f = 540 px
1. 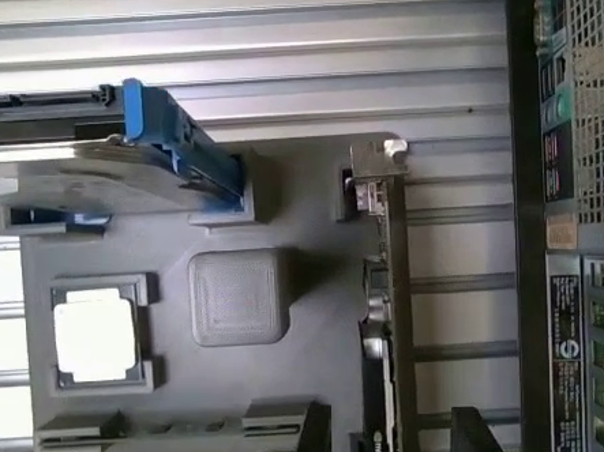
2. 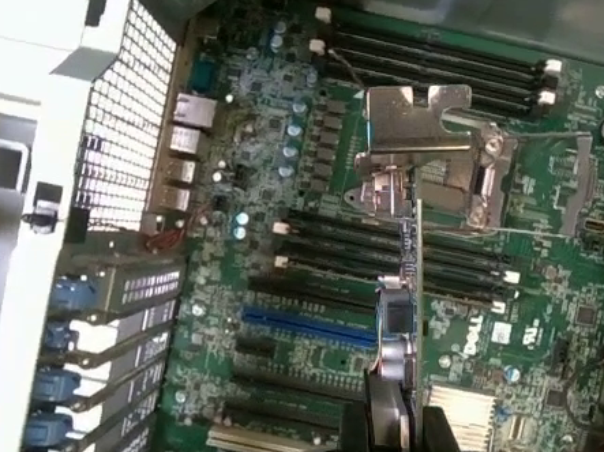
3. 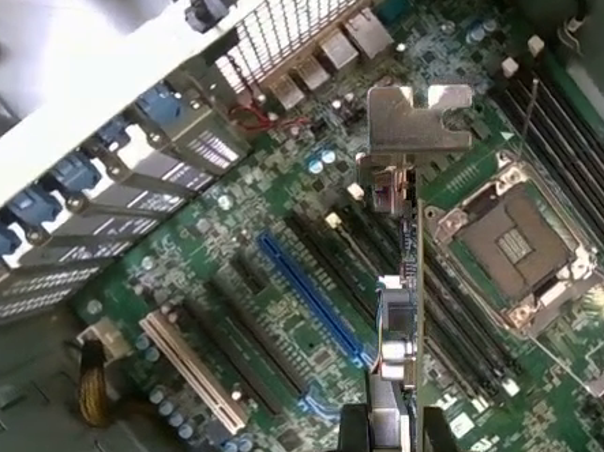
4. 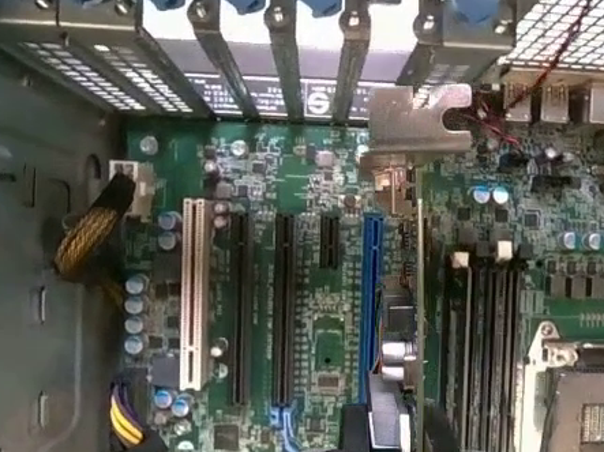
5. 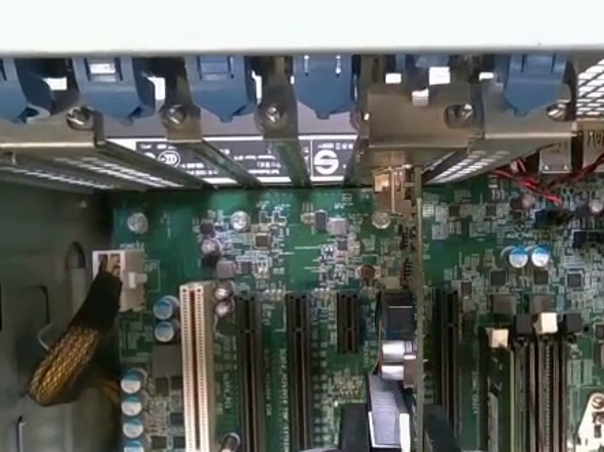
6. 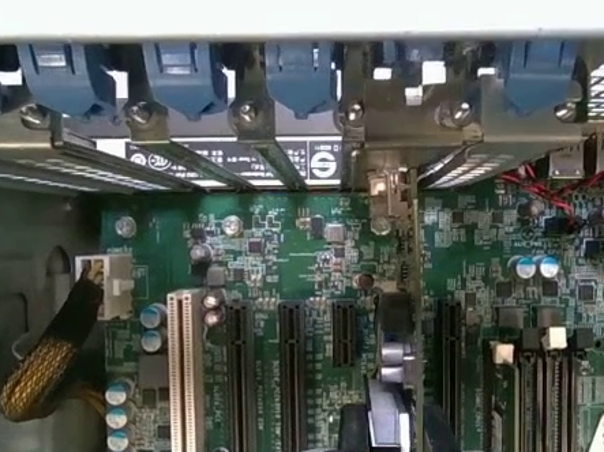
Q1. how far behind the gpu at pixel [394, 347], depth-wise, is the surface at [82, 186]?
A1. It's 0.035 meters deeper.

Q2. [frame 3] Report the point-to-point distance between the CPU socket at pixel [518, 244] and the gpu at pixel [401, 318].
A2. About 0.200 meters.

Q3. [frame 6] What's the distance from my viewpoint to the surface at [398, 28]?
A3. Estimated at 0.062 meters.

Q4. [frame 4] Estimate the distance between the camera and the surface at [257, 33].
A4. Approximately 0.151 meters.

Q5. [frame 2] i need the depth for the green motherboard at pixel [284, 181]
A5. I'd say 0.351 meters.

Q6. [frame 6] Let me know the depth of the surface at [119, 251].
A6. Somewhere near 0.218 meters.

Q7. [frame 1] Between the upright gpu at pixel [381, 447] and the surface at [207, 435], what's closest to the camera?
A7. The upright gpu at pixel [381, 447] is closest.

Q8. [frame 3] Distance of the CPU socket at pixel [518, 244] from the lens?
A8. Somewhere near 0.314 meters.

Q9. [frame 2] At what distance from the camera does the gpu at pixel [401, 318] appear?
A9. 0.144 meters.

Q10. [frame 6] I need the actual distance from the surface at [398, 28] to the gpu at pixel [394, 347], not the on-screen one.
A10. It comes to 0.103 meters.

